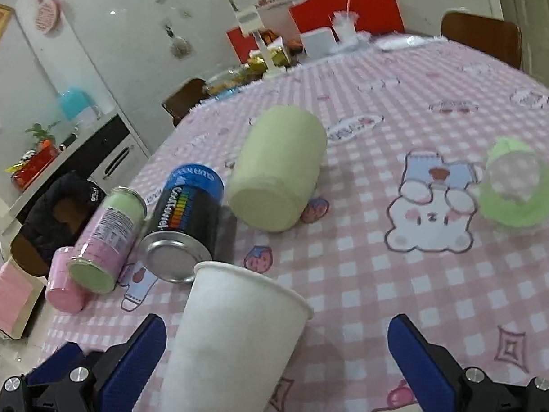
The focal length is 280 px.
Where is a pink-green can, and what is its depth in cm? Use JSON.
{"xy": [106, 243], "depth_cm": 27.2}
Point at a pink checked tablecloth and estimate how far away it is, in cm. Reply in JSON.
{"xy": [435, 288], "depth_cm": 15.2}
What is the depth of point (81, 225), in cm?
89.1
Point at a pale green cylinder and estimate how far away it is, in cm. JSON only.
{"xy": [277, 175], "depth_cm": 19.8}
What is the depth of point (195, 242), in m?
0.207
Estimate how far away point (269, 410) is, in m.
0.141
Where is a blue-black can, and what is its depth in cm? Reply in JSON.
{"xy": [183, 225], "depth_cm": 20.7}
